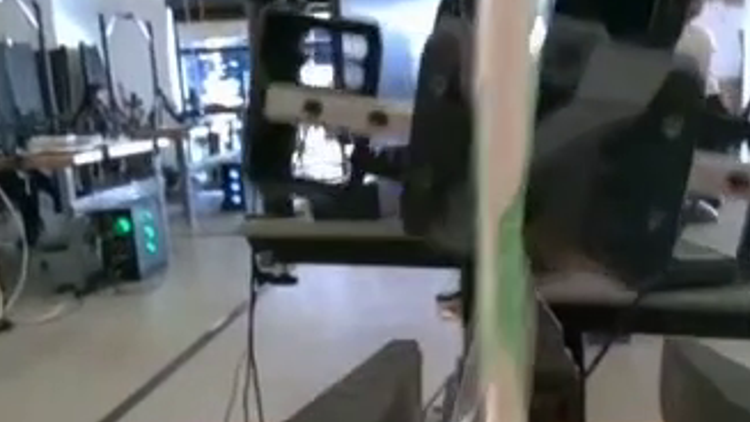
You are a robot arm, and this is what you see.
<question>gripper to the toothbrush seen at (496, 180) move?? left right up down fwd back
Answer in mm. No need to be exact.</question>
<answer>left by 5, up by 21 and forward by 25</answer>
